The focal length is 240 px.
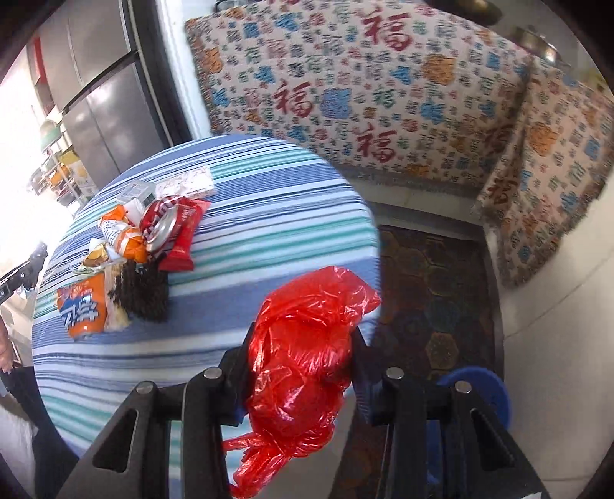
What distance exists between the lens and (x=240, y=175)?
0.371 metres

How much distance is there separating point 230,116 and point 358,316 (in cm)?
71.6

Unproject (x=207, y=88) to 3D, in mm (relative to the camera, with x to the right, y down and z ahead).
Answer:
(-282, -517, 508)

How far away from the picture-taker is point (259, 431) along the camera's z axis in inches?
2.99

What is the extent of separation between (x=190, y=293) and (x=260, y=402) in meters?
0.205

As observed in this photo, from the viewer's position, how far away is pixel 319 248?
0.887ft

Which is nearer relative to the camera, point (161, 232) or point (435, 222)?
point (161, 232)

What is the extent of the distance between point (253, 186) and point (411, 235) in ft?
2.234

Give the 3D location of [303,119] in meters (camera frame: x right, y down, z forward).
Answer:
(0.002, -0.403, 0.568)

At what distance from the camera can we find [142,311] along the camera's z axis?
0.206m

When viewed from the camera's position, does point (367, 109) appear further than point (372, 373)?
Yes

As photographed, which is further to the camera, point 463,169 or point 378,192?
point 378,192

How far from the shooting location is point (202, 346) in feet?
0.691

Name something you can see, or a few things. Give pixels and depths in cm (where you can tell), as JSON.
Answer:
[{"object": "orange packet", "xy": [83, 311]}, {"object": "crumpled red plastic bag", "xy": [303, 345], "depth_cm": 9.1}, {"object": "round table", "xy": [269, 199], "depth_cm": 32.5}, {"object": "red can", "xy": [161, 226], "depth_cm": 23.5}, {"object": "red wrapper", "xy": [184, 238], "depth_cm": 25.2}, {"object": "dark patterned mat", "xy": [434, 291], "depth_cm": 68.9}]

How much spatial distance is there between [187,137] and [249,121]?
0.706 feet

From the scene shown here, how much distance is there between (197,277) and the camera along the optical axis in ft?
0.843

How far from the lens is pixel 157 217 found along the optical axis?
0.243 m

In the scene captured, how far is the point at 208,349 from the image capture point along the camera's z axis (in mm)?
209
